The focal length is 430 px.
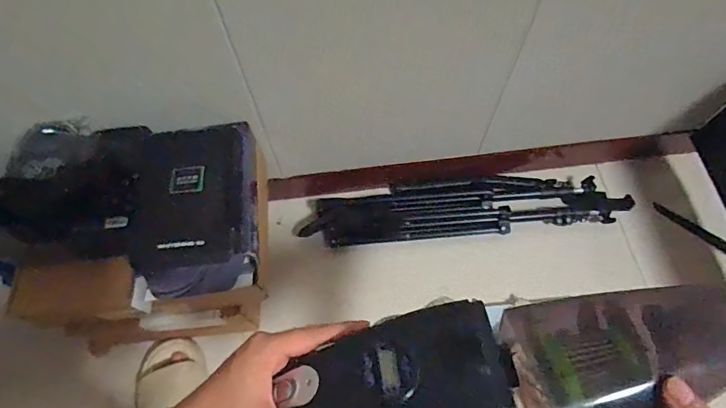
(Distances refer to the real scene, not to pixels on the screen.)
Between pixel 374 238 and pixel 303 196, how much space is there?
0.175 m

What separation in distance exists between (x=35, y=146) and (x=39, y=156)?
0.014 m

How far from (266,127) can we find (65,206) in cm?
30.4

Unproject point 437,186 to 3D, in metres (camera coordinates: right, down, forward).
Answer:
(0.160, -0.038, 0.921)

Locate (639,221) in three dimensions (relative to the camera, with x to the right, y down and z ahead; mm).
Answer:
(577, 37, 894)

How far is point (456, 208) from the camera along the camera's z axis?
901mm

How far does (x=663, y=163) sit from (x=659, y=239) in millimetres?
187

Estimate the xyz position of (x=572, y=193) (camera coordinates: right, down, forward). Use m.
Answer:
(0.433, -0.023, 0.887)

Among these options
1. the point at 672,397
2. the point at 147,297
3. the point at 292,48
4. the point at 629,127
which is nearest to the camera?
the point at 672,397

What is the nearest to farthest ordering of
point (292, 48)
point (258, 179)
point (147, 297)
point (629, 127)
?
point (147, 297)
point (292, 48)
point (258, 179)
point (629, 127)

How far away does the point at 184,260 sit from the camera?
1.875 ft

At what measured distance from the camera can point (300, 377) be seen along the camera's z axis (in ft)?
0.987

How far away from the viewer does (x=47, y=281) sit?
0.608 metres

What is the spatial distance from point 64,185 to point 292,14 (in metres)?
0.398

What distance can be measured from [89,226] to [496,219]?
71.4 centimetres

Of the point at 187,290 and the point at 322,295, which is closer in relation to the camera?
the point at 187,290

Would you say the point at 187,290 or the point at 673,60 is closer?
the point at 187,290

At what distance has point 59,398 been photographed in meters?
1.085

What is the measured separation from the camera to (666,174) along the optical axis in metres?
0.941

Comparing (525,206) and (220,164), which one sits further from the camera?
(525,206)

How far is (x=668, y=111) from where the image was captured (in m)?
0.807

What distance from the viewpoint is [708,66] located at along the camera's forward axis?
2.445 ft

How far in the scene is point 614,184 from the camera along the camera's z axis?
92.8 cm
